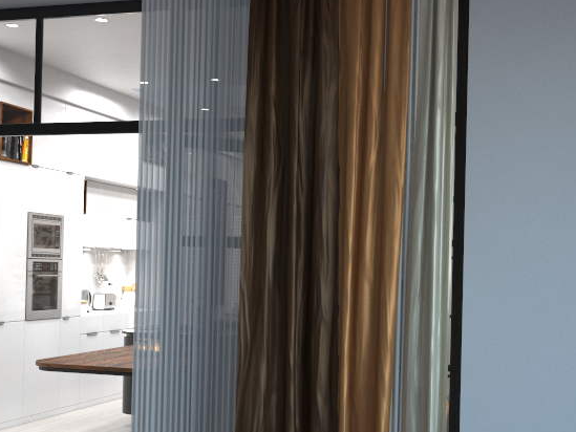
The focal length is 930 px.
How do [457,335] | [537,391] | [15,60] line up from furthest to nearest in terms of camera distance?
[15,60], [457,335], [537,391]

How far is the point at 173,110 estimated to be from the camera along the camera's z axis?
3.95 metres

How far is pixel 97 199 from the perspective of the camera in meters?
10.2

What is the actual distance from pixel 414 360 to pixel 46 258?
238 inches

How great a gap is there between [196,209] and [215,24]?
0.77 metres

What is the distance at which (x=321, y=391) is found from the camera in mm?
3593

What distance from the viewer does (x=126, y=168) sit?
1045 cm

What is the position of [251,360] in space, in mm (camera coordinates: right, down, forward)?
(-143, 564, 3615)

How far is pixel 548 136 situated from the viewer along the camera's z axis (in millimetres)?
3509

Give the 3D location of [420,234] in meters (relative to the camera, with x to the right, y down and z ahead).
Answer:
(0.51, 0.07, 3.55)

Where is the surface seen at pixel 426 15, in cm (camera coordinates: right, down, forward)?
(54, -77, 363)

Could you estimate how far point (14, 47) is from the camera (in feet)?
14.8

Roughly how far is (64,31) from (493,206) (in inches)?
86.4

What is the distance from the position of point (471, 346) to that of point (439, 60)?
1.10m

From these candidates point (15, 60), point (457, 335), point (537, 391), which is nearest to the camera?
point (537, 391)

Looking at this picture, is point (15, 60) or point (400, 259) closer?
point (400, 259)

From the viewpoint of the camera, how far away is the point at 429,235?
3558mm

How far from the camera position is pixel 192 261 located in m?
3.88

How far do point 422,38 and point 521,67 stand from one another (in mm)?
397

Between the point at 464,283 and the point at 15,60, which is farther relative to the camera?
the point at 15,60

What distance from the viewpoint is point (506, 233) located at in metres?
3.53

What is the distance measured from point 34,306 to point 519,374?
19.8ft
